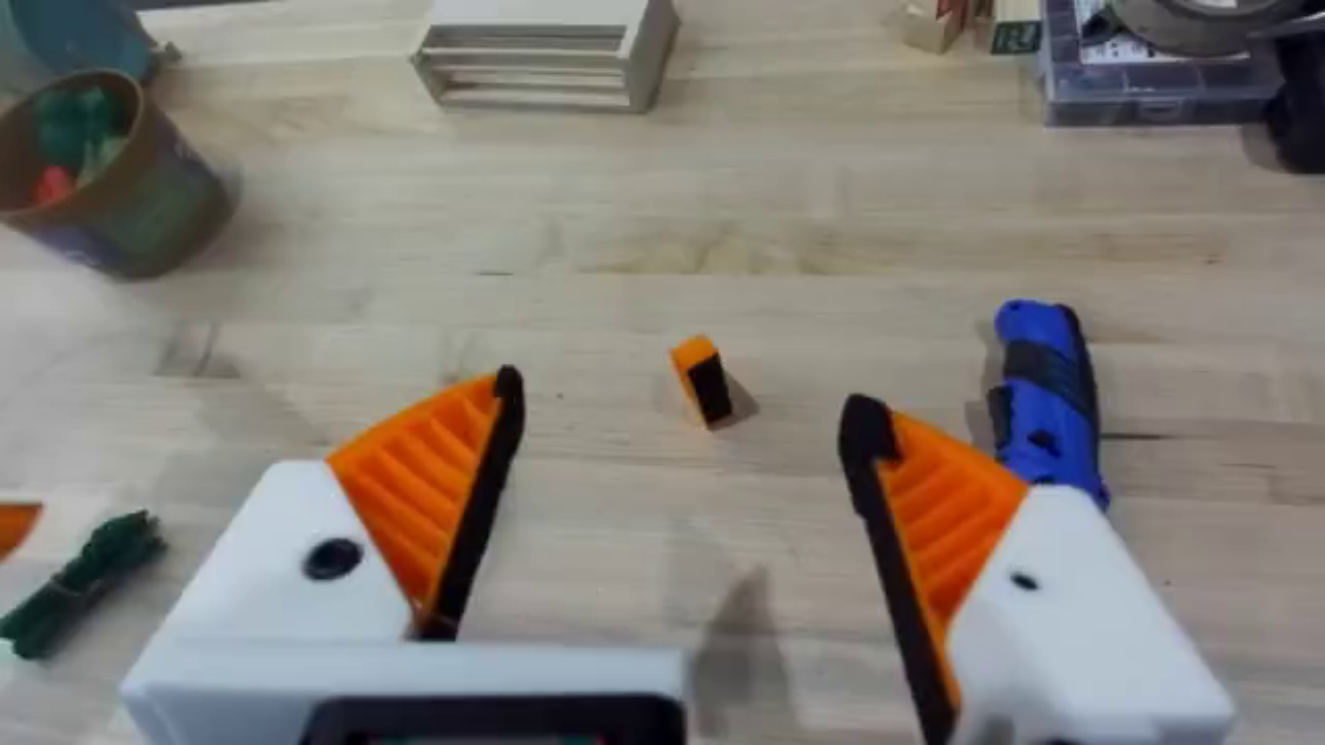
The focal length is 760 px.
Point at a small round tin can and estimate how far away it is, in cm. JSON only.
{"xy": [108, 176], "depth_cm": 52.0}
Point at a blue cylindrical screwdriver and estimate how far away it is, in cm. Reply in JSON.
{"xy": [1044, 400], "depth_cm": 39.3}
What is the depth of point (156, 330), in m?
0.574
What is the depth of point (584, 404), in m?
0.481
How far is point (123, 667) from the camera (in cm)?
45.7
